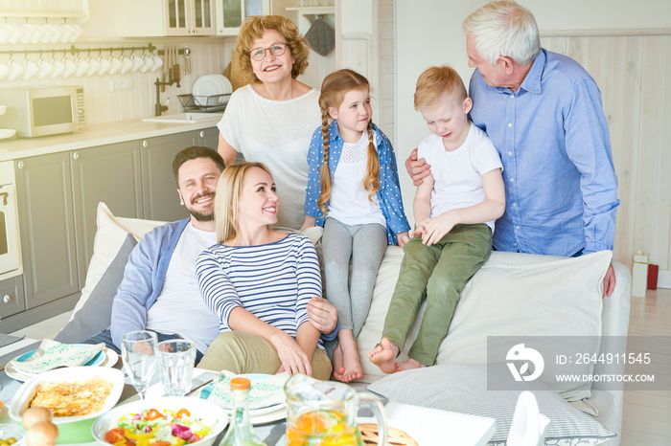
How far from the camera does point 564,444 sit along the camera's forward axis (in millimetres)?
1684

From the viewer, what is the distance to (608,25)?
13.8 ft

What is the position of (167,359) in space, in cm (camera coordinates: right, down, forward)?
(-30, 25, 129)

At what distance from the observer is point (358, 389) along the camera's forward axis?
6.72 feet

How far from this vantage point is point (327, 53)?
558 cm

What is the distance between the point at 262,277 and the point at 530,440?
3.87ft

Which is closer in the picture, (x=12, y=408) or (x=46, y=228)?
(x=12, y=408)

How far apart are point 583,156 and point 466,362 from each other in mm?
690

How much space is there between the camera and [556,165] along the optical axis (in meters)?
2.20

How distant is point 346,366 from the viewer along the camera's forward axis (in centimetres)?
217

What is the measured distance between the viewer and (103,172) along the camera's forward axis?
431cm

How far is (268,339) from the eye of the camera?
6.48ft

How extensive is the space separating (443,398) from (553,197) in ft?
2.65

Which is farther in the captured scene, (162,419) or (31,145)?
(31,145)

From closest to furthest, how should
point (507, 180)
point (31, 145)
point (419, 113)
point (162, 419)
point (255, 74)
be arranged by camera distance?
point (162, 419) < point (507, 180) < point (255, 74) < point (31, 145) < point (419, 113)

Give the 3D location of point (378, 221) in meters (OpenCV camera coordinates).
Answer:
(0.15, 0.00, 2.47)

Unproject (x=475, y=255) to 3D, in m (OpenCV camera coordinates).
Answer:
(0.42, 0.10, 2.16)

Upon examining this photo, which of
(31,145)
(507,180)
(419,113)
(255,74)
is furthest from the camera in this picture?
(419,113)

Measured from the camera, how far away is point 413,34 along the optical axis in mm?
4746

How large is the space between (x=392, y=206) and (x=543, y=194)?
20.2 inches

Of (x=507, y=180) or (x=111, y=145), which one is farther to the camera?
(x=111, y=145)

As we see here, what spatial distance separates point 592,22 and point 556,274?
2.72 meters

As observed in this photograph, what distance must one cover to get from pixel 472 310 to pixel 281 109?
107 cm
